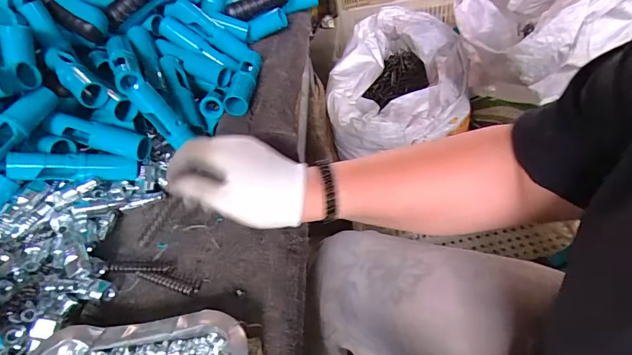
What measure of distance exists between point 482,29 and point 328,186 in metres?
0.643

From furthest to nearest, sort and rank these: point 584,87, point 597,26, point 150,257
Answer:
point 597,26, point 150,257, point 584,87

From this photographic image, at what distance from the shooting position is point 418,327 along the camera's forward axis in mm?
430

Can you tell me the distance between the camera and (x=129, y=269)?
1.284 feet

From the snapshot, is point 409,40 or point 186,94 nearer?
point 186,94

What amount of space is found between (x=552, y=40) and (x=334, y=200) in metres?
0.552

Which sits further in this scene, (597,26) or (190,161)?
(597,26)

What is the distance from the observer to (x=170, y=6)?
537 millimetres

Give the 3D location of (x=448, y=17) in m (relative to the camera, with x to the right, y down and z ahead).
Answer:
(0.566, -0.683, 1.642)

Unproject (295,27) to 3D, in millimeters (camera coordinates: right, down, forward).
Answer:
(-34, -255, 652)

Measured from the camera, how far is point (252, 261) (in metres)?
0.360

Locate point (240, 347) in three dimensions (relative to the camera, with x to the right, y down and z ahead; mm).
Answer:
(-55, 124, 281)

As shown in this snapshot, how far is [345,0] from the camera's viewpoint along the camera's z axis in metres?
2.225

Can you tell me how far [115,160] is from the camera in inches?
17.44

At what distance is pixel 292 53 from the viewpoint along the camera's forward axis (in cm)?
61.4

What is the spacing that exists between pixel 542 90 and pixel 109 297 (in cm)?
79.7

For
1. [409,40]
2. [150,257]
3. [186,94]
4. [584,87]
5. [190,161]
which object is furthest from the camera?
[409,40]

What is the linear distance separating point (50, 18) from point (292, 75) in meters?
0.316

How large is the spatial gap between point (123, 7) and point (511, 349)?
0.618m

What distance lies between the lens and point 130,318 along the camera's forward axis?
14.11 inches

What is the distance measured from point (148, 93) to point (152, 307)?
0.234 meters

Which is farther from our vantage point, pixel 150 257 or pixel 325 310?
pixel 325 310

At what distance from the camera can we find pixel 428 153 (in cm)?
36.6
